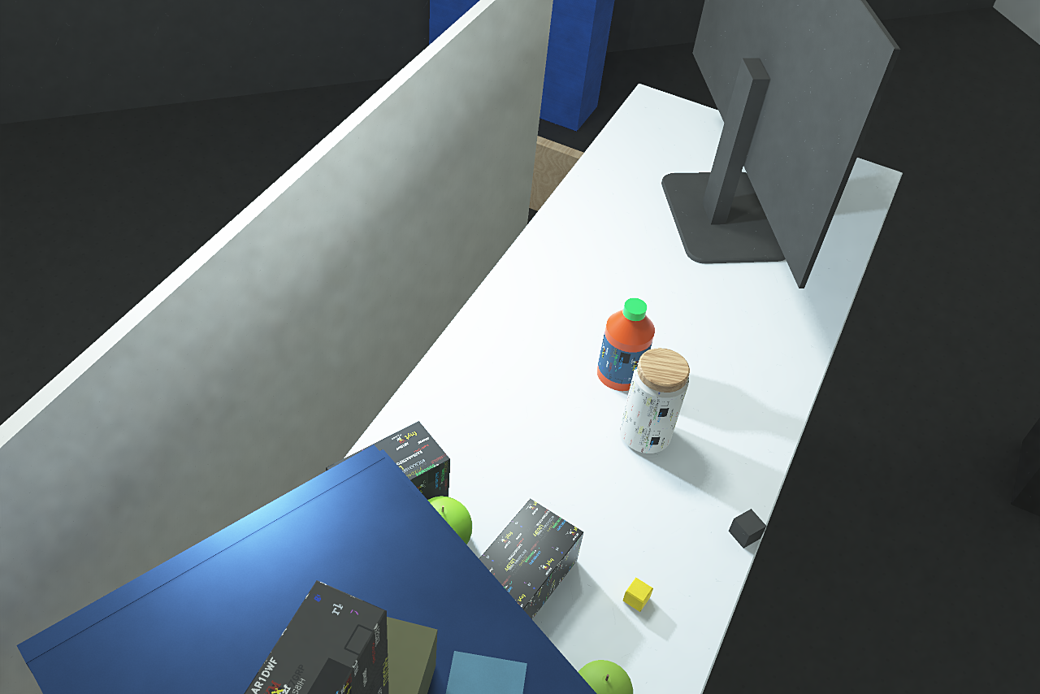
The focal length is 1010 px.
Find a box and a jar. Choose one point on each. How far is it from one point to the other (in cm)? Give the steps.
Box: pixel (533, 555), depth ≈ 112.3 cm
Jar: pixel (655, 400), depth ≈ 122.9 cm
Difference across the image ≈ 22.5 cm
Depth difference = 122.9 - 112.3 = 10.6 cm
Total distance = √(difference across the image² + depth difference²) = √(22.5² + 10.6²) = 24.9 cm
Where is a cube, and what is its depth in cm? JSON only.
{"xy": [638, 594], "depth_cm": 114.6}
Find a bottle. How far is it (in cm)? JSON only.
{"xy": [624, 344], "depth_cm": 131.7}
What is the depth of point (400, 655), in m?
0.622
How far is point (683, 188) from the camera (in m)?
1.685
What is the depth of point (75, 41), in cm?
303.0
